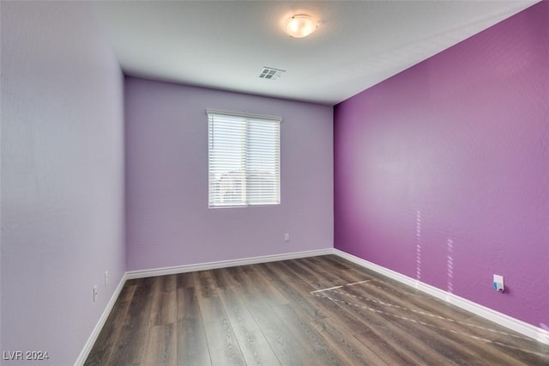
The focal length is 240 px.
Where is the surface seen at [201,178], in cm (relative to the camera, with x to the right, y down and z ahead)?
(-107, -7, 348)

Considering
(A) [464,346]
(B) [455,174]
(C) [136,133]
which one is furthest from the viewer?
(C) [136,133]

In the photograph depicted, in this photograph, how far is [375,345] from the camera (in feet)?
6.01

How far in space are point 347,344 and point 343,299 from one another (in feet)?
2.50

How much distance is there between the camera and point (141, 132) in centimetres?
321

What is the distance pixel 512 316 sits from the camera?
204 cm

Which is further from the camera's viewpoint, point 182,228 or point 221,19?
point 182,228

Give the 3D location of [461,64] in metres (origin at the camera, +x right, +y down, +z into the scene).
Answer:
(1.88, -1.20, 2.42)

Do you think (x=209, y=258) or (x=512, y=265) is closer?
(x=512, y=265)

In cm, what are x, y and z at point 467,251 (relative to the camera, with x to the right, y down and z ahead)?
(190, 67, 237)

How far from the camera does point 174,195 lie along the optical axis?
336 cm

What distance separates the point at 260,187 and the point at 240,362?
2508mm

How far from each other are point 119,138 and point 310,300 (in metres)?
2.84

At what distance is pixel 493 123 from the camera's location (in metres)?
2.19

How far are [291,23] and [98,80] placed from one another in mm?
1706

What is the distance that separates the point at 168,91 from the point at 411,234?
3712 mm

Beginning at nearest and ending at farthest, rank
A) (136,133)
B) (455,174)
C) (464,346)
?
(464,346) < (455,174) < (136,133)

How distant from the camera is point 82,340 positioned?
1651 millimetres

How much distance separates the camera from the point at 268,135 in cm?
393

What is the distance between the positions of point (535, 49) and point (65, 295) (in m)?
3.76

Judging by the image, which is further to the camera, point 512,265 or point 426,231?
point 426,231

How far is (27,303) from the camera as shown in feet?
3.44

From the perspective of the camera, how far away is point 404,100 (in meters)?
3.03
